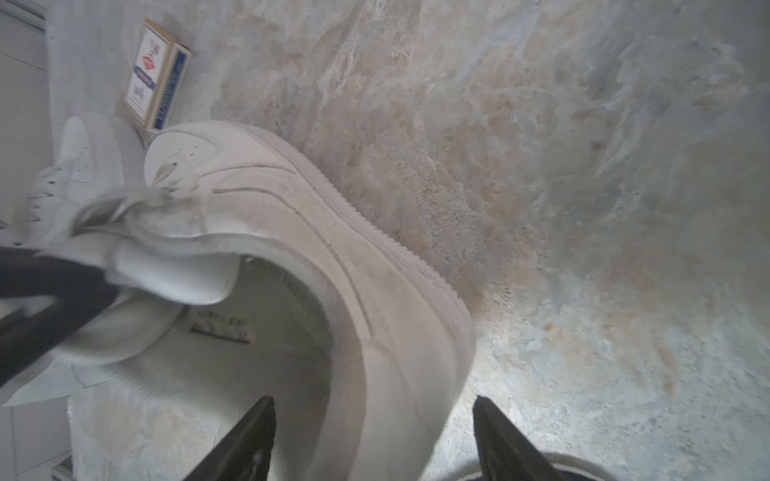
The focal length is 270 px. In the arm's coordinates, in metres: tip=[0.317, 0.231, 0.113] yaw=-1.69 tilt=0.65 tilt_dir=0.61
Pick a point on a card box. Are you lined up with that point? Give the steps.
Card box: at (156, 85)
Where the gripper would land, going straight down: (439, 338)
Offset right in the picture ~ -0.278 m
Offset up in the picture ~ 0.212 m
Picture right, in the arm's axes = (cos(yaw), sin(yaw)) = (cos(-1.69), sin(-1.69)) = (-0.119, -0.993)
Picture up, in the arm's axes = (-sin(yaw), cos(yaw)) = (0.993, -0.119)
Move = offset right * picture right + offset up * picture up = -0.278 * (-0.119, -0.993) + 0.212 * (0.993, -0.119) = (0.244, 0.251) m
New position = tip + move = (0.317, 0.231) + (0.244, 0.251) = (0.561, 0.482) m
Length of the move = sqrt(0.244**2 + 0.251**2) = 0.350 m
Lined up (within 0.02 m)? 0.350 >= 0.02, so no
